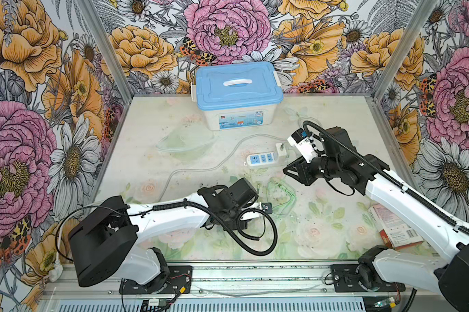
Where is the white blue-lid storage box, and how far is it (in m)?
(230, 95), 0.999 m
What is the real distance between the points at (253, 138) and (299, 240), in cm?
42.3
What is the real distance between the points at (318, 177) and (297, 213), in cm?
25.2
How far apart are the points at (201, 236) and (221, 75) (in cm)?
60.8
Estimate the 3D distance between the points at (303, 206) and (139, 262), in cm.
54.8
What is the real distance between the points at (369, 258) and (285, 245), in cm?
25.1
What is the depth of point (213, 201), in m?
0.60
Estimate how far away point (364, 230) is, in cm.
84.7
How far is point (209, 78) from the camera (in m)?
1.05
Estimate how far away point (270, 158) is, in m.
0.99
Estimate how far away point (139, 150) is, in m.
1.05
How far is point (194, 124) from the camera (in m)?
1.13
